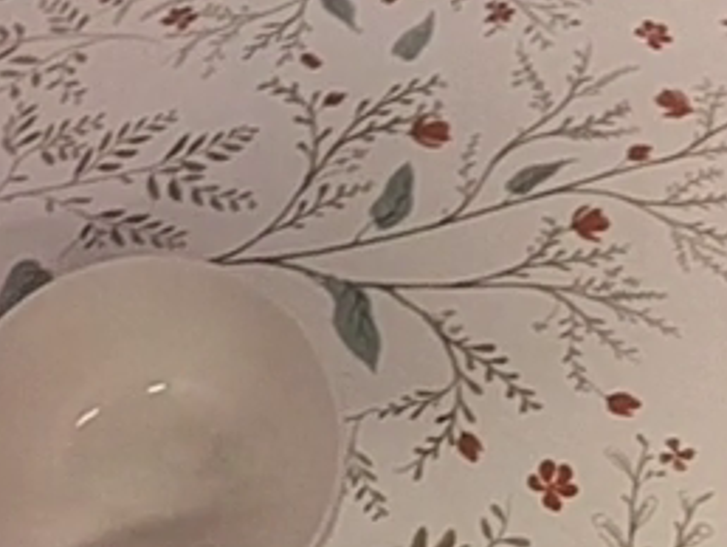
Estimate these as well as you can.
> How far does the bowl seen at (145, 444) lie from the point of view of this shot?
Somewhere near 313 mm.
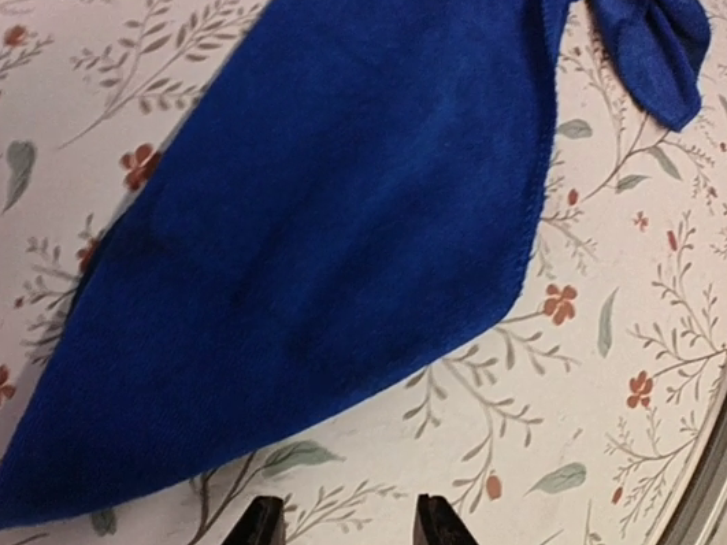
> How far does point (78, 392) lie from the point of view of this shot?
Somewhere near 127 mm.
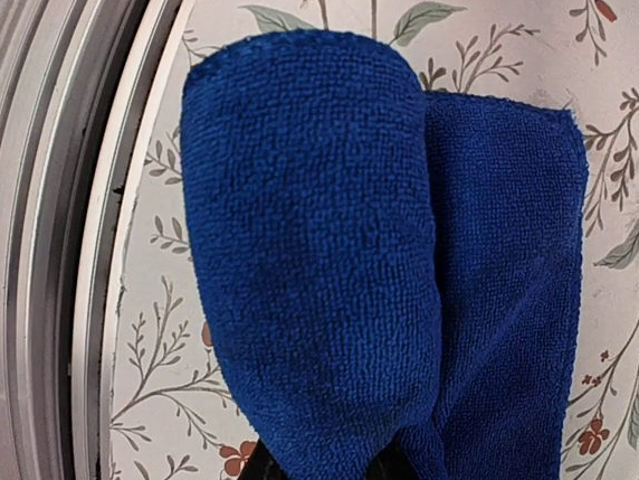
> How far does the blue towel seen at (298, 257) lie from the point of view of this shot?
Somewhere near 63 mm.
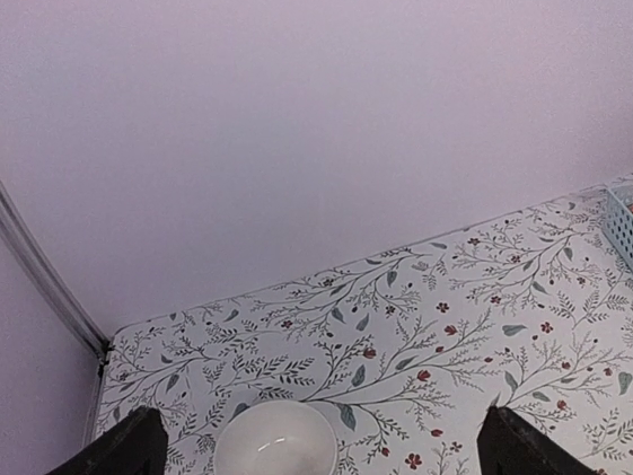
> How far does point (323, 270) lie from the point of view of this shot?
Somewhere near 596 mm.
